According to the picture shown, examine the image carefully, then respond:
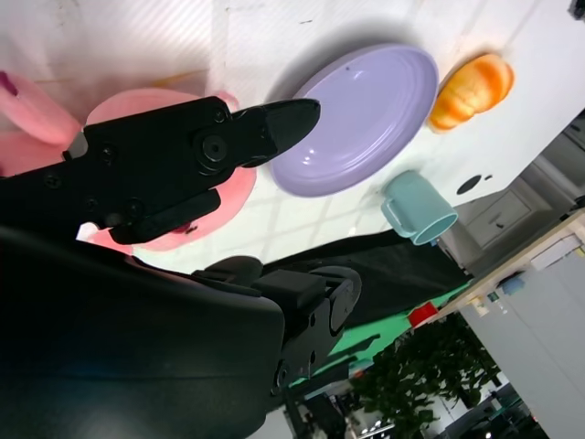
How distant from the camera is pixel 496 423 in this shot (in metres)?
4.55

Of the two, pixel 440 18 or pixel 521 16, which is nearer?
pixel 440 18

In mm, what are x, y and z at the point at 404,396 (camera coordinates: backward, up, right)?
(-4260, -2075, 1301)

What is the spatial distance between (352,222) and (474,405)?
16.510ft

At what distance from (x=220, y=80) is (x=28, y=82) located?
0.432 ft

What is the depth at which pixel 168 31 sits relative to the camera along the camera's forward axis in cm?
23.5

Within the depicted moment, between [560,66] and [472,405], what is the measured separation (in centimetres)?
506.1

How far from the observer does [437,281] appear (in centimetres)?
112.6

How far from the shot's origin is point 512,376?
2.37 m

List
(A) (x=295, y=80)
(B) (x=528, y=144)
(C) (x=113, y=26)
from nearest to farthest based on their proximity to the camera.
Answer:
(C) (x=113, y=26)
(A) (x=295, y=80)
(B) (x=528, y=144)

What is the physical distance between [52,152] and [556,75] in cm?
64.6

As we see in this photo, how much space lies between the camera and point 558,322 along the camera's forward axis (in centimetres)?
203.3

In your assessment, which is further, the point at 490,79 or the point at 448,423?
the point at 448,423

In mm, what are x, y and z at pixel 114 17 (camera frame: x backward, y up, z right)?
(-214, 123, -108)

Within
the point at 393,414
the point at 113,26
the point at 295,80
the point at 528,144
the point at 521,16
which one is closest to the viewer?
the point at 113,26

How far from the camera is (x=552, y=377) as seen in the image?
2148 mm

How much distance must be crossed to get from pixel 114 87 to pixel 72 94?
2.7cm

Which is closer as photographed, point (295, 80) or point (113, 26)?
point (113, 26)

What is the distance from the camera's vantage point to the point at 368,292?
39.65 inches

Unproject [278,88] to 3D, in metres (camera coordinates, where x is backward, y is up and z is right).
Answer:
(-0.316, 0.118, -0.015)

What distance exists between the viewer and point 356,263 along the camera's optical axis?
1.03 metres

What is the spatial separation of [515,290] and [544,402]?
2.584 feet

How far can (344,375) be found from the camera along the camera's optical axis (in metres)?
1.42
